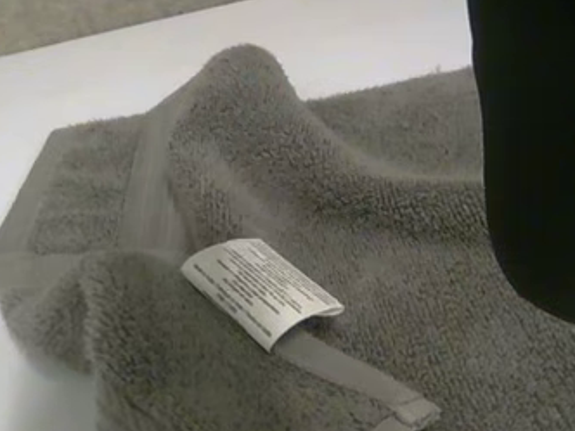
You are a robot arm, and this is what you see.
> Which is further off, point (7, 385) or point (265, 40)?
point (265, 40)
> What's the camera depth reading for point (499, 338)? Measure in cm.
24.7
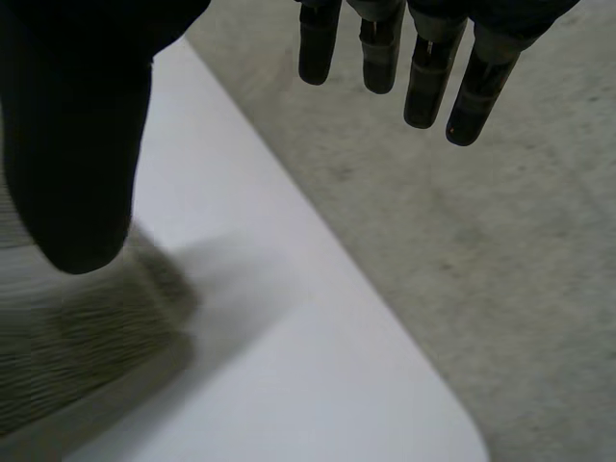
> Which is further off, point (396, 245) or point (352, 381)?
point (396, 245)
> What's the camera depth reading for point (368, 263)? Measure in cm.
58.4
